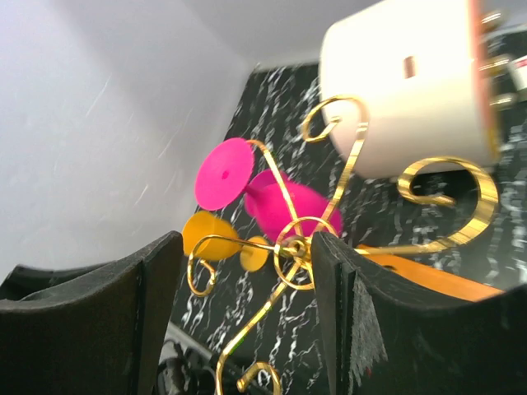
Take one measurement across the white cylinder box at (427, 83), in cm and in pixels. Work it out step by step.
Physical size ≈ 17.2 cm
Edge pixels: (321, 95), (485, 78)
Apparent size = sqrt((485 - 321)^2 + (95 - 78)^2) = 165 px
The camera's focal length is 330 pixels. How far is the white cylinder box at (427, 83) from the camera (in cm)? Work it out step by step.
Distance from the camera = focal length * physical size / apparent size = 330 * 17.2 / 165 = 34.4 cm
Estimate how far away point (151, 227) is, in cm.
82.7
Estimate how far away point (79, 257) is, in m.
0.713
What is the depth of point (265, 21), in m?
0.754
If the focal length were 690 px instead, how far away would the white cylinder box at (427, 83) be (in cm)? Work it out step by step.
Distance from the camera = focal length * physical size / apparent size = 690 * 17.2 / 165 = 71.9 cm
